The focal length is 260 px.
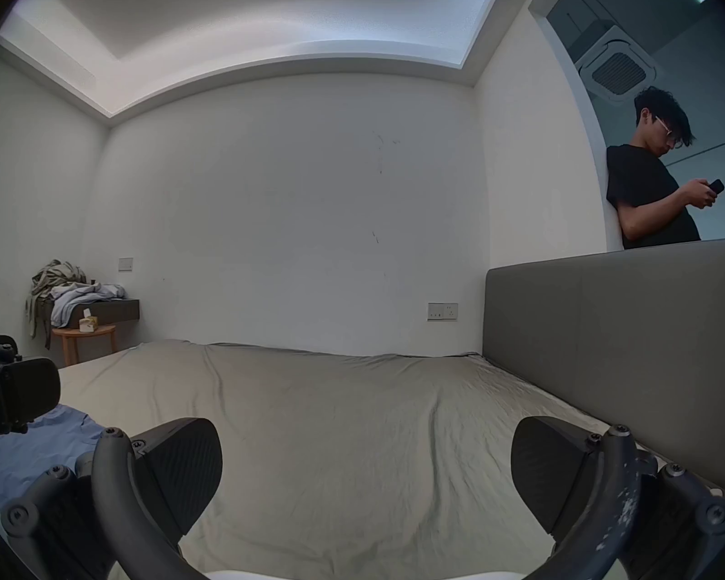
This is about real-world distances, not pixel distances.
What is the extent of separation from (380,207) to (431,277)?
1.576 feet

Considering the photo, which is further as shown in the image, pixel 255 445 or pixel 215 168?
pixel 215 168

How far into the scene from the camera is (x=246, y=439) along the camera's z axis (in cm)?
51.9

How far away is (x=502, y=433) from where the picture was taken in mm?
554

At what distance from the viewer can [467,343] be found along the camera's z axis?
1403 millimetres

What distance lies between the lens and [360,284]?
1398 millimetres

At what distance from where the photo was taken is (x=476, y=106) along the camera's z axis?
1.40 m

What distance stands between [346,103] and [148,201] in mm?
1542

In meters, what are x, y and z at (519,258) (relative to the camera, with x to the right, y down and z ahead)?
(0.764, -0.157, 1.104)

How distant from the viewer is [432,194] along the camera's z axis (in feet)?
4.59

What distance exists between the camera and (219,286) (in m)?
1.39

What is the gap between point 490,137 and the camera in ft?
4.22

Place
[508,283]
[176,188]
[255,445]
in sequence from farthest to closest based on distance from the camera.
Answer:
[176,188] → [508,283] → [255,445]

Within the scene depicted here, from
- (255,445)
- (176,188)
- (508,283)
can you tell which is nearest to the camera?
(255,445)

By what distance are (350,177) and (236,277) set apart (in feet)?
2.88

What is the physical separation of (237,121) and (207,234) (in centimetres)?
81.2

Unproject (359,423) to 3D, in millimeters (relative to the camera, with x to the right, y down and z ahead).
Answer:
(-10, 368, 649)

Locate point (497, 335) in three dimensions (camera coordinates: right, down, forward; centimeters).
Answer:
(68.4, 23.2, 118.6)

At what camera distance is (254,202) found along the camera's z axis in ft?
4.56

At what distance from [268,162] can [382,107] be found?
0.80 meters

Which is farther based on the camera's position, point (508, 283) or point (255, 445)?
point (508, 283)

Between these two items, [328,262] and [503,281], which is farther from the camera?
[328,262]

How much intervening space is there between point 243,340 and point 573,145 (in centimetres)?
186.4
